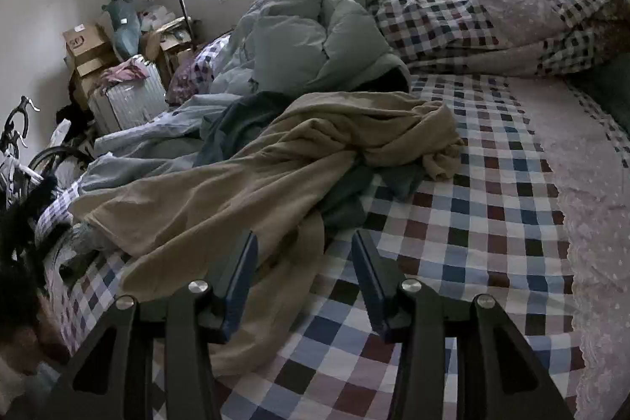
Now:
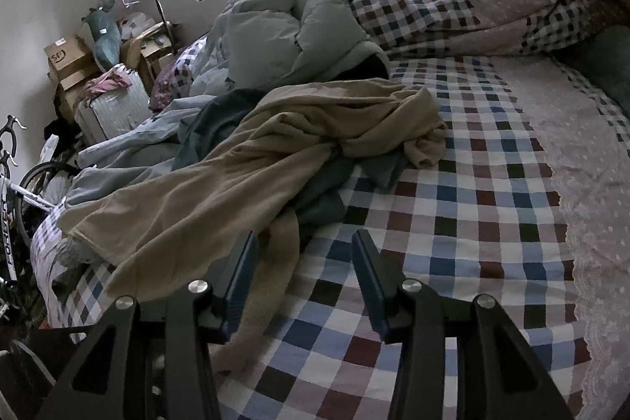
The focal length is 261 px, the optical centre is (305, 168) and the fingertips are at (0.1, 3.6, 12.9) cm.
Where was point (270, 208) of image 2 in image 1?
[299, 210]
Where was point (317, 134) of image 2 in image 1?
[343, 141]
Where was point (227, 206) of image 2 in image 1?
[259, 204]
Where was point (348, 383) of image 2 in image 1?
[364, 378]
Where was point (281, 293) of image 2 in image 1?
[305, 292]
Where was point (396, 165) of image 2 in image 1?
[415, 177]
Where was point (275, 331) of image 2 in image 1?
[297, 327]
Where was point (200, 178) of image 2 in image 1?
[229, 175]
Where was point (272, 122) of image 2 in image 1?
[303, 127]
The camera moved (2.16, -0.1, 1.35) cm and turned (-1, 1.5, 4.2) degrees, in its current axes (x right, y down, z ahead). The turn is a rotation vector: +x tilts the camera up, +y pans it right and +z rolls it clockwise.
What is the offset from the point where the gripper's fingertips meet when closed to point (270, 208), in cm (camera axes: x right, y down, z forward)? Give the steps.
Same point in image 1: (299, 210)
Lens distortion: small
With the camera's turn undone = (299, 210) rotated by (1, -1.5, -4.2) degrees = (295, 206)
Shift in x = 295 - 270 = 25 px
Pixels from centre = 295 - 305 = -10 px
Depth = (focal length * move right - pixels from centre * move ahead) / shift = (261 * 2.16 - (-10) * 1.35) / 25 = (563.76 - (-13.5)) / 25 = 577.26 / 25 = 23.1 cm
Right of the camera ≈ -3.1 cm
Down from the camera ≈ 3.7 cm
From the fingertips = (right, down, depth) - fingertips = (-3.1, 3.7, 23.1) - (0.1, 3.6, 12.9) = (-3.2, 0.1, 10.2) cm
Is that point where the fingertips would close? no
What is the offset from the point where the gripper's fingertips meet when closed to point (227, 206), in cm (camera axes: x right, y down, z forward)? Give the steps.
Same point in image 1: (259, 204)
Lens distortion: small
With the camera's turn undone = (259, 204) rotated by (1, -1.5, -4.2) degrees = (255, 203)
Shift in x = 255 - 227 = 28 px
Pixels from centre = 255 - 305 = -50 px
Depth = (focal length * move right - pixels from centre * move ahead) / shift = (261 * 2.16 - (-50) * 1.35) / 28 = (563.76 - (-67.5)) / 28 = 631.26 / 28 = 22.5 cm
Right of the camera ≈ -7.0 cm
Down from the camera ≈ 3.4 cm
From the fingertips = (right, down, depth) - fingertips = (-7.0, 3.4, 22.5) - (0.1, 3.6, 12.9) = (-7.1, -0.2, 9.6) cm
Is that point where the fingertips would close? no
